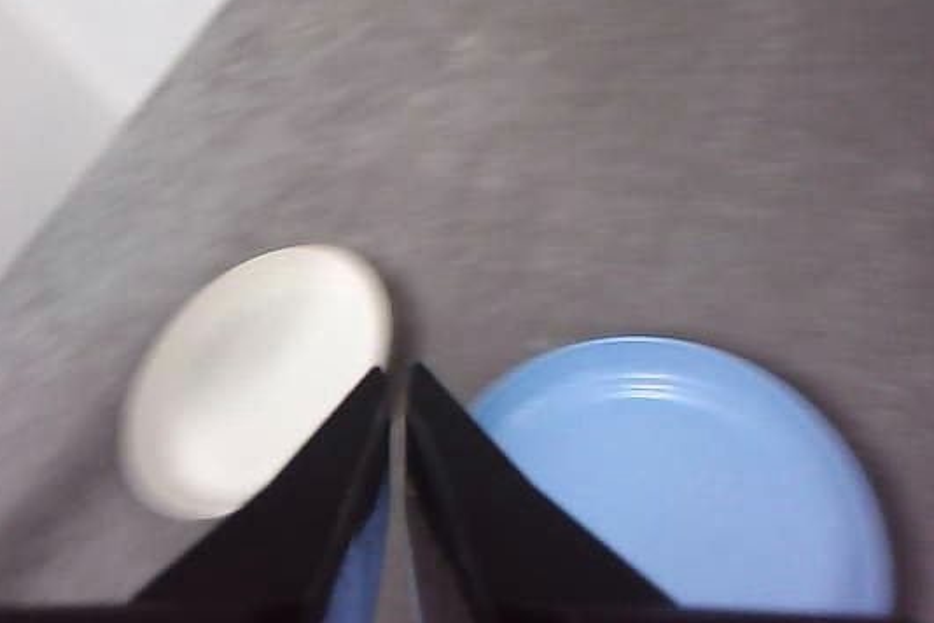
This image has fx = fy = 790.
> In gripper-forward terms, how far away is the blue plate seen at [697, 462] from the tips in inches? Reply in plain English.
Measured along the approach axis, the fingertips are short of the blue plate seen at [697, 462] by 7.9 inches.
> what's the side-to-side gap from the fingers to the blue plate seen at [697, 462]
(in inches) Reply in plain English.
To line the gripper up with the blue plate seen at [697, 462], it needs to move 5.6 inches to the right.
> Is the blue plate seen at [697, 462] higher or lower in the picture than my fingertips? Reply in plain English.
In the picture, the blue plate seen at [697, 462] appears lower than the fingertips.
